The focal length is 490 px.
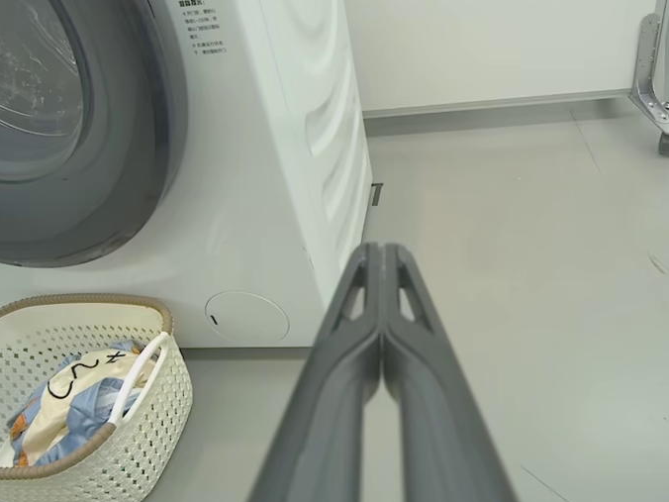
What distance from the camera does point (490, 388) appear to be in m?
0.58

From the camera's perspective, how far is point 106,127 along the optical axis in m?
0.43

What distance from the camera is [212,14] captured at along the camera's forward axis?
0.38 metres

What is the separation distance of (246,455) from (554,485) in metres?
0.33

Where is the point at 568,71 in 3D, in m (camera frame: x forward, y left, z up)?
(0.932, -0.472, 0.362)

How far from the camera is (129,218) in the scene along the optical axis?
1.557 ft

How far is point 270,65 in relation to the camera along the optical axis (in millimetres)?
432

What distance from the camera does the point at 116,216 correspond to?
0.48m

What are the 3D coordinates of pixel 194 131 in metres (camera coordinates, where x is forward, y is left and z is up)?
(0.447, 0.128, 0.111)

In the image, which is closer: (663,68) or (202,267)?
(202,267)

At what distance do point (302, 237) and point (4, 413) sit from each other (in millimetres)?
453

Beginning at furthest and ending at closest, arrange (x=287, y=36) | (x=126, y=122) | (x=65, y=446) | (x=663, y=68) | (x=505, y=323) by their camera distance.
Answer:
(x=663, y=68) → (x=505, y=323) → (x=65, y=446) → (x=287, y=36) → (x=126, y=122)

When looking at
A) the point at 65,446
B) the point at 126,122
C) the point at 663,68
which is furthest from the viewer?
the point at 663,68

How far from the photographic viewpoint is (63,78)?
48.5 cm

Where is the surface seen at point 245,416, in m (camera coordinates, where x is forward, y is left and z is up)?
(0.615, 0.106, -0.198)

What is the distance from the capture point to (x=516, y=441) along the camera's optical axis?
52.5 cm

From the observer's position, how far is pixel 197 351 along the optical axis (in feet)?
2.31

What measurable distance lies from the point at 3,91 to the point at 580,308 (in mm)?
731

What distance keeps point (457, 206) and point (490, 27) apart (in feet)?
1.18

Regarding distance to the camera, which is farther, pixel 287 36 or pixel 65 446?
pixel 65 446

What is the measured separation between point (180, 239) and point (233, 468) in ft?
0.85

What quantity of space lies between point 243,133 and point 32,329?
424 mm

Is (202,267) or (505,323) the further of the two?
(505,323)
